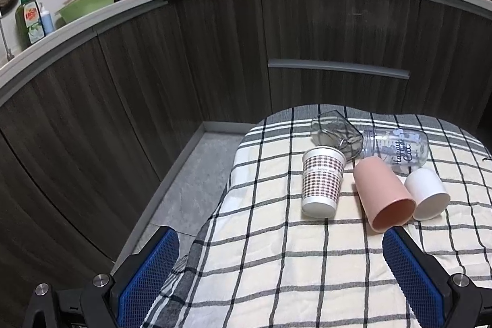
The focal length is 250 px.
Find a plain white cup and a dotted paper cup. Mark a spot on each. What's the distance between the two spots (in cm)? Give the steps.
Plain white cup: pixel (423, 183), depth ≈ 32.6 cm
Dotted paper cup: pixel (324, 163), depth ≈ 36.2 cm
Gap across the image ≈ 15.2 cm
Depth gap = 36.2 - 32.6 = 3.6 cm
Total distance = √(gap across the image² + depth gap²) = √(15.2² + 3.6²) = 15.6 cm
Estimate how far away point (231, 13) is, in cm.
83.9
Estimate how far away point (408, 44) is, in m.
0.78
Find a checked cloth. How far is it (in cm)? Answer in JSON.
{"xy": [288, 307], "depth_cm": 26.8}
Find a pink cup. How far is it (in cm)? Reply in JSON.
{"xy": [380, 183], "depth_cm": 32.8}
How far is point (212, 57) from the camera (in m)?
1.00
